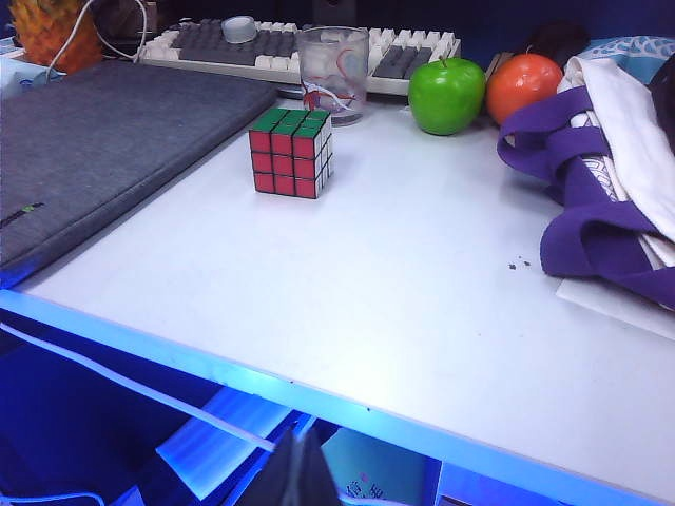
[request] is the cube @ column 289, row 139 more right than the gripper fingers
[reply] No
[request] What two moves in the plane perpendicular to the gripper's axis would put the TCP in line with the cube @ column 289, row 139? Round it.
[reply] The in-plane displacement from the gripper axis to the cube @ column 289, row 139 amounts to 4cm left and 5cm down.
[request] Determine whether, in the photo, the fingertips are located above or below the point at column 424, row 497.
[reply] In the photo, the fingertips are above the point at column 424, row 497.
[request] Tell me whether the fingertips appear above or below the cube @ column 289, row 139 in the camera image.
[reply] In the camera image, the fingertips are below the cube @ column 289, row 139.
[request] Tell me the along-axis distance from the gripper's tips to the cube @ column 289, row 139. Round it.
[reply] The forward distance from the fingertips along the approach axis to the cube @ column 289, row 139 is 32cm.
